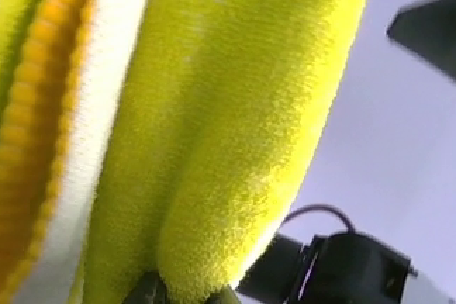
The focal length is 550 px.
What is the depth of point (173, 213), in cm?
12.7
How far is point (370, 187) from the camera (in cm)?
73.2
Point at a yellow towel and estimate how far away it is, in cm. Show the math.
Pixel: (254, 9)
Opposite edges: (122, 103), (313, 150)
Apparent size = sqrt((313 - 122)^2 + (150 - 103)^2) = 197 px
Actual size: about 4.6 cm
Depth = focal length * actual size / apparent size = 550 * 4.6 / 197 = 12.8 cm
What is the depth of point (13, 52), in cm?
10.2
